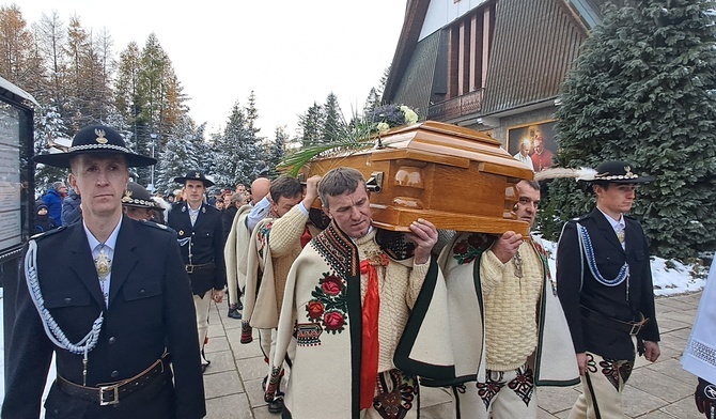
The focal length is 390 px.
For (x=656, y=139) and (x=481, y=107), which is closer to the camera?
(x=656, y=139)

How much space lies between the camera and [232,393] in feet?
12.4

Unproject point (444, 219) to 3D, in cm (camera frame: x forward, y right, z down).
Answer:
(183, 40, 5)

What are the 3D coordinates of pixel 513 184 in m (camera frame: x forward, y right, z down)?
(2.13, 0.84, -0.14)

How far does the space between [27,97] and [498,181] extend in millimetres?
3407

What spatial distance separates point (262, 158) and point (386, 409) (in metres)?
24.2

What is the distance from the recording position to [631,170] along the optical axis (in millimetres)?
2898

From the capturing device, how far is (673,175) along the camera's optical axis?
802 cm

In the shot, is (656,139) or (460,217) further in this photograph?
(656,139)

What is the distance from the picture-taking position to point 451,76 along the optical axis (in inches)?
610

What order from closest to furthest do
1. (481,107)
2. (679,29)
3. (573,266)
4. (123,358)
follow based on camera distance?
(123,358) < (573,266) < (679,29) < (481,107)

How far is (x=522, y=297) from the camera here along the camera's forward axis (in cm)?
235

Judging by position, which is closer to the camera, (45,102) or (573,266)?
(573,266)

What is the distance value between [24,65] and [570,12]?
3809 cm

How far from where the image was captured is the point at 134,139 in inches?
1484

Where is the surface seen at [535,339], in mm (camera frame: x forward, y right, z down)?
(2361, 1068, 779)

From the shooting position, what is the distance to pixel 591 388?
105 inches

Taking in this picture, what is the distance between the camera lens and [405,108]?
9.59 feet

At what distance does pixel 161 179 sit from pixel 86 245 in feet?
106

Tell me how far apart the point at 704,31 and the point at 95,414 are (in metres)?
11.4

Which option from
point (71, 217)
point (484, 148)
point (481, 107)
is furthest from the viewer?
point (481, 107)

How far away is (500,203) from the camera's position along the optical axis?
2049mm

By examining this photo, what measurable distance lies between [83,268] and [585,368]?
301 cm
